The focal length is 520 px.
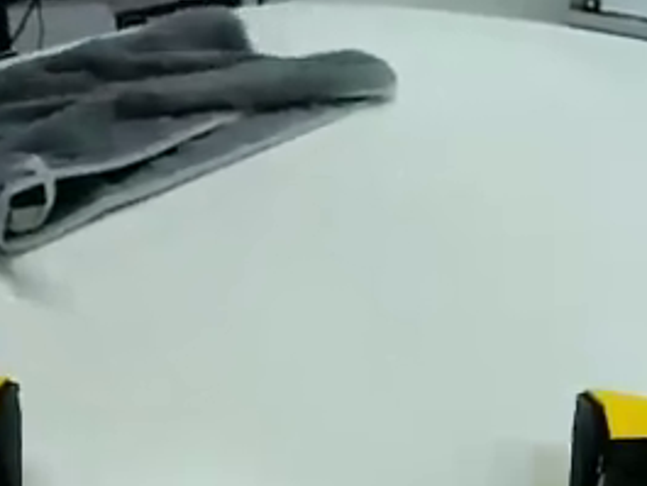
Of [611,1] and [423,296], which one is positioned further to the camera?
[611,1]

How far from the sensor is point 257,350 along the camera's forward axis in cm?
16.5

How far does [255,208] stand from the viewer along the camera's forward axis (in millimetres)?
250

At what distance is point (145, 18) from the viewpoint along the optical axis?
2191 mm

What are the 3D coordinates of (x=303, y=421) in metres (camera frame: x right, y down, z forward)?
(-0.005, 0.050, 0.140)

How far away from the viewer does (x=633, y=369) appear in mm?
150

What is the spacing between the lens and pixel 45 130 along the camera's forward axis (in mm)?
257

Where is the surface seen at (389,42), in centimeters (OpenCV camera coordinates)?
(9.6, -27.7, 68.2)

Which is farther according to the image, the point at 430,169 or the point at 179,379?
the point at 430,169

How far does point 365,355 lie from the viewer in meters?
0.164

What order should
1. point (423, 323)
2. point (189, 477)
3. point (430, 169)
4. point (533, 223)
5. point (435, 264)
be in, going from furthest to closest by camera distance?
point (430, 169), point (533, 223), point (435, 264), point (423, 323), point (189, 477)

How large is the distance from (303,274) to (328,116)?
18.8 centimetres

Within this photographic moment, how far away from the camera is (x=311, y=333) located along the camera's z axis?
17.3 centimetres

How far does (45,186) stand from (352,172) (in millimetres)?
164

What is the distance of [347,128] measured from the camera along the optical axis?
0.354m

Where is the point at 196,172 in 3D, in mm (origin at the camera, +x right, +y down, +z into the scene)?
(-70, -38, 279)

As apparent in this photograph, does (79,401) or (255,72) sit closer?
(79,401)

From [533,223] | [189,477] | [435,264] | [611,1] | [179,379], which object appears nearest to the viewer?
[189,477]

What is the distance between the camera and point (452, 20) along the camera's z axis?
3.019 ft

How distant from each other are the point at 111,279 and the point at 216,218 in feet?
0.209

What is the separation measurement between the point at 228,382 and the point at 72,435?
0.163 ft

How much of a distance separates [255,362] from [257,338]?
1.1cm

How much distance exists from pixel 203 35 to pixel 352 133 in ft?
0.711
